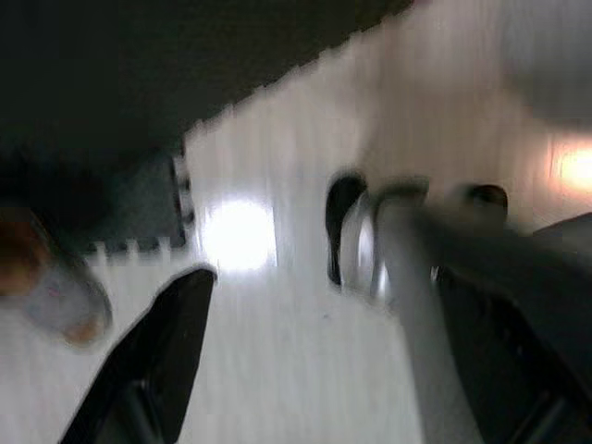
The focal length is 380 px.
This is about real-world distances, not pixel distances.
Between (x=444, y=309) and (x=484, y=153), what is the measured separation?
0.573 meters

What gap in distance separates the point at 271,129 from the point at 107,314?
408 millimetres

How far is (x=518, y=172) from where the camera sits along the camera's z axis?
60.9 centimetres

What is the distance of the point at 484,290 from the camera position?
0.088 meters

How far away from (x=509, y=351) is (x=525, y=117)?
0.642m

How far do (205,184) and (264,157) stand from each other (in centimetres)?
10.1

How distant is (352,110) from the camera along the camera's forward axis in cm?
57.9

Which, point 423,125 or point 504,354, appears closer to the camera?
point 504,354

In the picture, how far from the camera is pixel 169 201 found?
579 millimetres

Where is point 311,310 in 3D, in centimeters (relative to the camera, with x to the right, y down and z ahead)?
(2.0, 15.2, 64.7)

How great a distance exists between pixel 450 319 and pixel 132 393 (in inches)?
3.11

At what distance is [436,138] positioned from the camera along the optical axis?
1.953ft

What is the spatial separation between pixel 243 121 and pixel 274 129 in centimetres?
4.8

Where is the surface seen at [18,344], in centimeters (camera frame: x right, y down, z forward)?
(-47.2, 20.6, 63.1)

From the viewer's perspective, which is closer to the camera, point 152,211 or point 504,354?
point 504,354

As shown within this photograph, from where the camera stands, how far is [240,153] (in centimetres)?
58.5

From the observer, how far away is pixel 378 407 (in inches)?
27.07

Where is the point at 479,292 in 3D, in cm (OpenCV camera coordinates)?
(4.2, 1.7, 8.9)

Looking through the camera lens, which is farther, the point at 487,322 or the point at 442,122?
the point at 442,122

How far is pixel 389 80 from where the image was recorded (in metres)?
0.575

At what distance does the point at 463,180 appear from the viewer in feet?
1.999
